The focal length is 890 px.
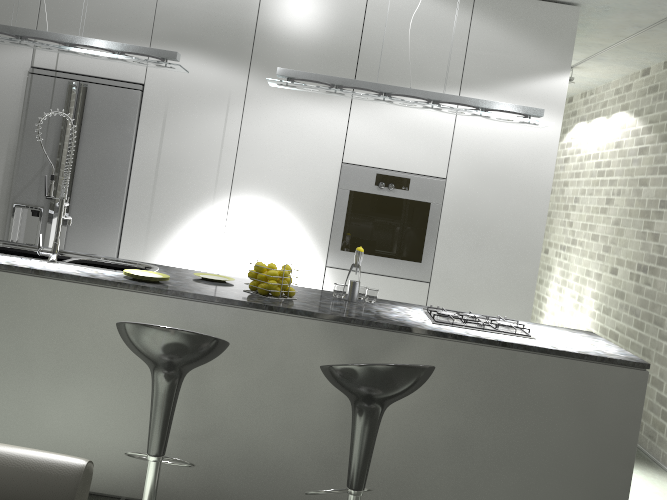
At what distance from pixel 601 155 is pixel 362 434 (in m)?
5.87

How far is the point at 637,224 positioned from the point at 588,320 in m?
1.29

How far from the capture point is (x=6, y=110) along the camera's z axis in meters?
5.83

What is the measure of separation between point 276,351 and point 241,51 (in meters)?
2.53

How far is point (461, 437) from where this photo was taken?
4.05 meters

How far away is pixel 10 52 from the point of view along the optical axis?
228 inches

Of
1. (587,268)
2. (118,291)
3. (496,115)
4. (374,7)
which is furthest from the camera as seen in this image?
(587,268)

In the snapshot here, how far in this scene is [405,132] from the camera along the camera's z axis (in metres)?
5.84

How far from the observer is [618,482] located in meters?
4.07

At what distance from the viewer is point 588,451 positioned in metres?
4.06

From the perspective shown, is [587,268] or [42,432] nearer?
[42,432]

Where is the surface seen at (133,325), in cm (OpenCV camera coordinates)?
(-76, 29, 339)

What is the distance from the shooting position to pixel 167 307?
4.01 metres

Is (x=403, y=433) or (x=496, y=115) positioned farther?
(x=496, y=115)

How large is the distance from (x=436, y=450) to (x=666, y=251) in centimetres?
339

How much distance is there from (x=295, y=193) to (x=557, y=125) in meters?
1.79

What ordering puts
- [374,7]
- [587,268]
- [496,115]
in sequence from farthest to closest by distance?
[587,268]
[374,7]
[496,115]

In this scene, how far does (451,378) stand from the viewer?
13.2 feet

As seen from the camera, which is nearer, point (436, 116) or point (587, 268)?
point (436, 116)

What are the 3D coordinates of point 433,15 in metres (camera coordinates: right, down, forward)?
(0.66, -1.55, 5.79)

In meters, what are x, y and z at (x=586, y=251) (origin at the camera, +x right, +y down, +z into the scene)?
(2.46, 0.01, 8.64)

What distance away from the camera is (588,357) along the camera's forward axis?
403 centimetres

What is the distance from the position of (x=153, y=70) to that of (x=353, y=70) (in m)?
1.32
